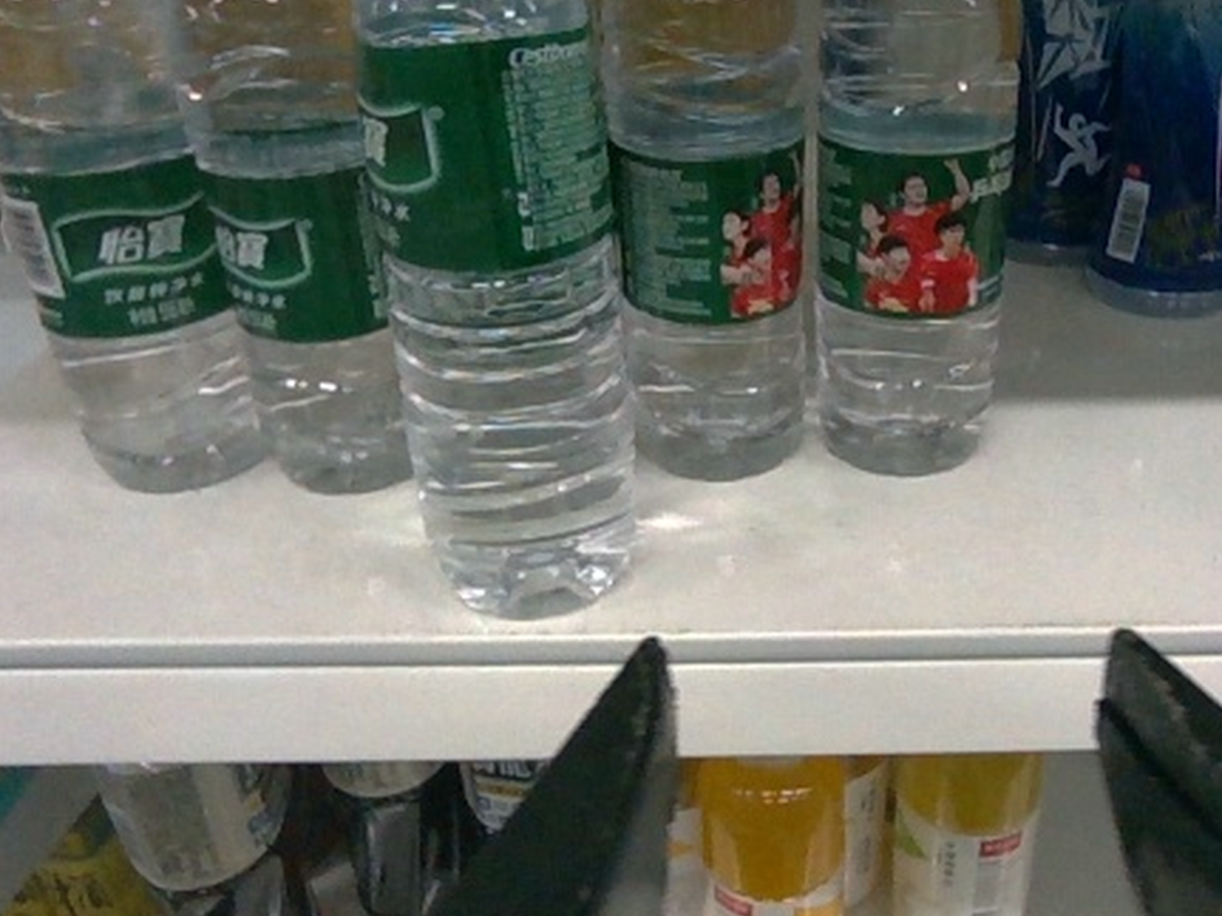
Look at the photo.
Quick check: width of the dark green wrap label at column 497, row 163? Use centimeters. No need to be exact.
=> 5 cm wide.
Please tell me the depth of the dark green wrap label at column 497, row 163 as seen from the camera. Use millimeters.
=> Somewhere near 262 mm.
